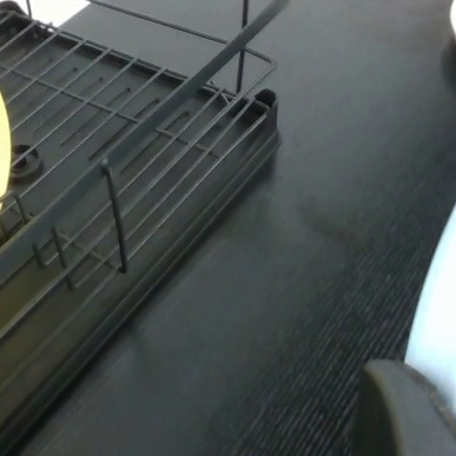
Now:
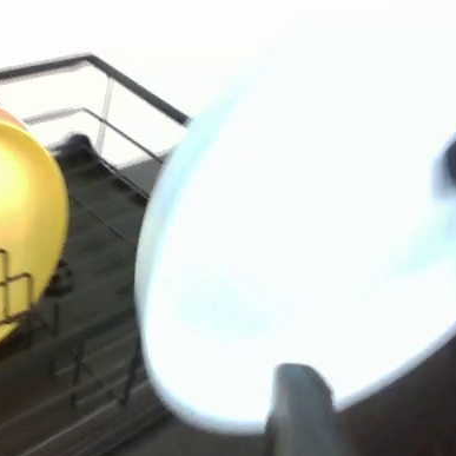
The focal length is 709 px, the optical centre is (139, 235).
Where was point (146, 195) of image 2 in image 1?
[93, 44]
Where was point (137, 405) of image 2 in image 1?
[139, 268]
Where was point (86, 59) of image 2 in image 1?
out of view
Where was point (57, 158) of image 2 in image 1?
out of view
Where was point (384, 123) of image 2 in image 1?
out of view
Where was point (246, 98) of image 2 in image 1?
out of view
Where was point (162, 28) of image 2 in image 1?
out of view
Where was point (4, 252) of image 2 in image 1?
out of view
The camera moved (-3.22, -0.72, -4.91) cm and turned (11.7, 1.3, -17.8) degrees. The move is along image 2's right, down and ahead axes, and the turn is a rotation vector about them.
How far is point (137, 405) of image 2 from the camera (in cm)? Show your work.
Match in image 1: (139, 268)
Lens distortion: small
Without the rotation = (139, 268) rotated by (-11.7, -1.3, 17.8) degrees = (90, 410)
Parallax in x = 90 - 137 = -47 px
Pixels from centre = 90 - 139 = -49 px
Depth = (focal length · move right - pixels from centre · move ahead) / parallax = (709 · (-3.22) - (-49) · (-4.91)) / (-47) = (-2282.98 - 240.59) / (-47) = -2523.57 / (-47) = 53.7 cm
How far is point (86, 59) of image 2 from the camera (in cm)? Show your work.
Match in image 1: out of view, so can't triangulate
Depth ≈ 71.8 cm
